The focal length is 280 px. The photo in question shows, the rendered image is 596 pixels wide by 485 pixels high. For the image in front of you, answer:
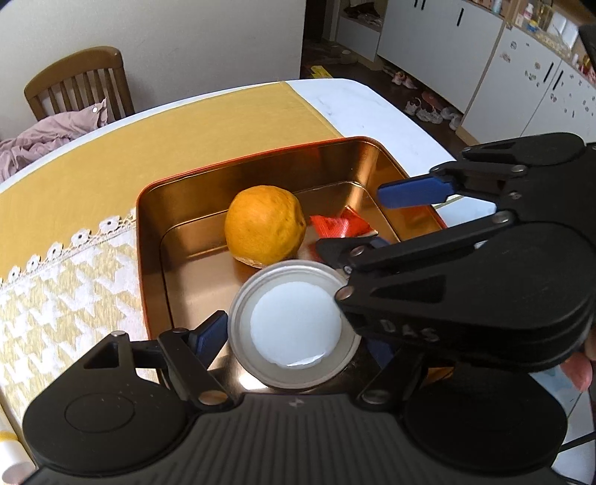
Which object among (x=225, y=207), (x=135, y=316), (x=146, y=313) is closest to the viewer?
(x=146, y=313)

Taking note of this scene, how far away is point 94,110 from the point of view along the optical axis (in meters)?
0.512

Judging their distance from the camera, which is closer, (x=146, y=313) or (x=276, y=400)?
(x=276, y=400)

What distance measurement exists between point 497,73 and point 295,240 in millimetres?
1886

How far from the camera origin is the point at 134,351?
0.084 m

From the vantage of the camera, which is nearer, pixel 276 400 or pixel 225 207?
pixel 276 400

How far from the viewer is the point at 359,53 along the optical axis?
6.957 ft

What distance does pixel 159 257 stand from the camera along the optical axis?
18.0 centimetres

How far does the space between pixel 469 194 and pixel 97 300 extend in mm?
273

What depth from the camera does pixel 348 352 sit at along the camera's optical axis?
0.390ft

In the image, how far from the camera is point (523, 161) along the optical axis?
94 mm

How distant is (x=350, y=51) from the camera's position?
205.7 centimetres

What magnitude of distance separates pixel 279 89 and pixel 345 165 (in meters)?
0.212

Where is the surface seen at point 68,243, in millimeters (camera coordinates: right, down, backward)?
(-220, -5, -204)

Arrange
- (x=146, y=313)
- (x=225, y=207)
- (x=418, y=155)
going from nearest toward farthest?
(x=146, y=313) → (x=225, y=207) → (x=418, y=155)

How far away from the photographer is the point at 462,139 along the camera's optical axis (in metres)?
1.623

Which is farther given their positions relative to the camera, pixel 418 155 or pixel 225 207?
pixel 418 155

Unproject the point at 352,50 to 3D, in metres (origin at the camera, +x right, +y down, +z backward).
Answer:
(0.555, -1.912, -2.162)

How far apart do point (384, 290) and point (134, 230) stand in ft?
0.715

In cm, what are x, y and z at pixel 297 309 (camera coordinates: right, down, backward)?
(0.1, 3.0, -13.8)

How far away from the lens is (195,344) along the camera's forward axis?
0.333 ft

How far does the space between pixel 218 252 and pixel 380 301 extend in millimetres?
151

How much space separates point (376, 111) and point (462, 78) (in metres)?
1.726
